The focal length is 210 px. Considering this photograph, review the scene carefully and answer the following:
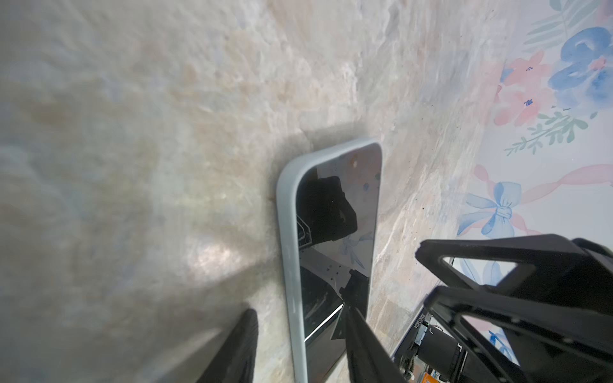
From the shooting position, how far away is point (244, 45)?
6.7 cm

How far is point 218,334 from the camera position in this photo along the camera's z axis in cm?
8.6

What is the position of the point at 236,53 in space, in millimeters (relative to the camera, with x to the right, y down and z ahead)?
(-20, -41, 66)

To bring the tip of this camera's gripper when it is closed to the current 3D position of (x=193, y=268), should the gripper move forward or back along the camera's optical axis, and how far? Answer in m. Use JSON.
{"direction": "back", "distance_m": 0.022}

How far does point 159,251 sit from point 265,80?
2.43 inches

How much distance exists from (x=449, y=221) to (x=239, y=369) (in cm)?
46.4

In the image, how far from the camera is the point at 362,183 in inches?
4.62

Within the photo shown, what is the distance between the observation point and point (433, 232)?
13.33 inches

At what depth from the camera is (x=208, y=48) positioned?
0.198ft

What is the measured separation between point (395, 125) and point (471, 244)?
8.7 cm

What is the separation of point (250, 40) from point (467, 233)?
724mm

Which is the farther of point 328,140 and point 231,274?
point 328,140

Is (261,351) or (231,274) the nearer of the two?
(231,274)

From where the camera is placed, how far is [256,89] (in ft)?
0.24

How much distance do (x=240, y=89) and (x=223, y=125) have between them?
1.3 centimetres

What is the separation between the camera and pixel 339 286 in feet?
0.42

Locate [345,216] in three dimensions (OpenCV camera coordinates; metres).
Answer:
(0.024, 0.010, 0.114)

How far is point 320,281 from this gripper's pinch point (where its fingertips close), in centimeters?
2.3

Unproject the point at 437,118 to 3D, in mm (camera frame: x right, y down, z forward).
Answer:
(139, -75, 218)

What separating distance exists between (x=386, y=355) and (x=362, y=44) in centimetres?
12.5

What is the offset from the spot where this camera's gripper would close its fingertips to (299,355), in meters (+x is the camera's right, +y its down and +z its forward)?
(0.000, 0.033, 0.026)

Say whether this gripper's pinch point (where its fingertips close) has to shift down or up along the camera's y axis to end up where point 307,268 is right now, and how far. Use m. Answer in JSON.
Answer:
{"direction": "up", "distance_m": 0.019}

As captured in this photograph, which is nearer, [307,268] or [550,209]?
[307,268]

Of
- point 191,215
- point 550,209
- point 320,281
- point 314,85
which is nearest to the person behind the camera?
point 191,215

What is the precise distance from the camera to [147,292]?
64mm

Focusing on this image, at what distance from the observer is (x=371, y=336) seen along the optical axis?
74 millimetres

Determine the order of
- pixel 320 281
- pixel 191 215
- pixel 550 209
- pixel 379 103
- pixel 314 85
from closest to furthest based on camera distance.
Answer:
1. pixel 191 215
2. pixel 314 85
3. pixel 320 281
4. pixel 379 103
5. pixel 550 209
